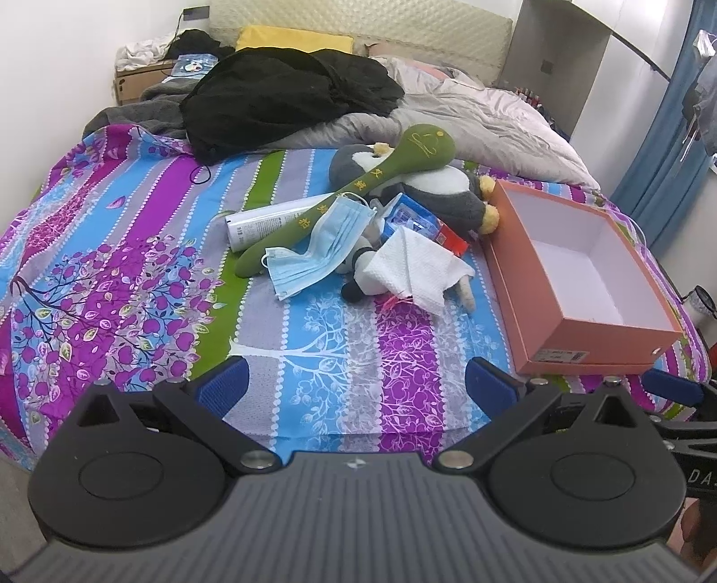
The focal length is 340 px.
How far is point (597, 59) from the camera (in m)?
1.264
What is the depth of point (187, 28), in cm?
138.2
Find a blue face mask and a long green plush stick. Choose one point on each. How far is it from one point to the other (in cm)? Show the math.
Blue face mask: pixel (318, 242), depth ≈ 48.7 cm
Long green plush stick: pixel (358, 184), depth ≈ 52.0 cm
Gap across the image ≈ 11.4 cm
Depth gap = 52.0 - 48.7 = 3.3 cm
Straight-line distance = √(gap across the image² + depth gap²) = √(11.4² + 3.3²) = 11.9 cm
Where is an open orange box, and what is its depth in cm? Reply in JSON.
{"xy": [596, 345], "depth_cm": 36.6}
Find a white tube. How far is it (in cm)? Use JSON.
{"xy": [269, 222], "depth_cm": 49.0}
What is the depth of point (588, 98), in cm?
143.8
